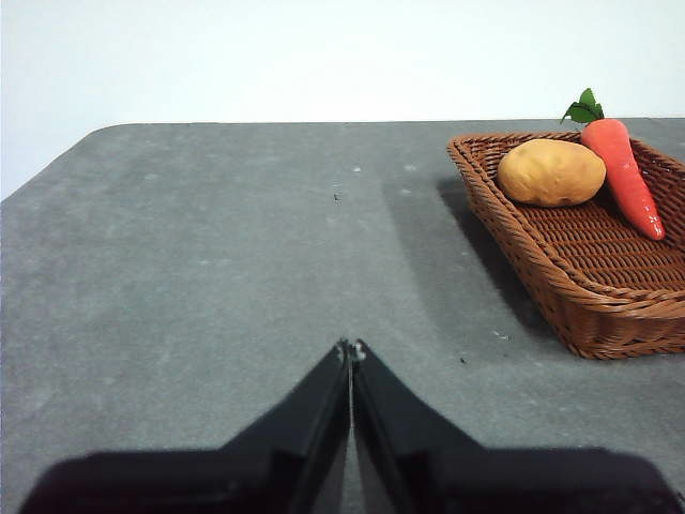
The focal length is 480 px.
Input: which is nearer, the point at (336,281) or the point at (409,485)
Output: the point at (409,485)
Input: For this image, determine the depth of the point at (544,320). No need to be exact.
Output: 34 centimeters
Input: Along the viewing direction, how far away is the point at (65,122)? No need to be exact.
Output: 70 centimeters
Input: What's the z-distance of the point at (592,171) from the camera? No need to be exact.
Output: 44 centimeters
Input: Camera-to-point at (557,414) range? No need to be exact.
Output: 27 centimeters
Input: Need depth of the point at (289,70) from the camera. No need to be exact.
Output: 70 centimeters
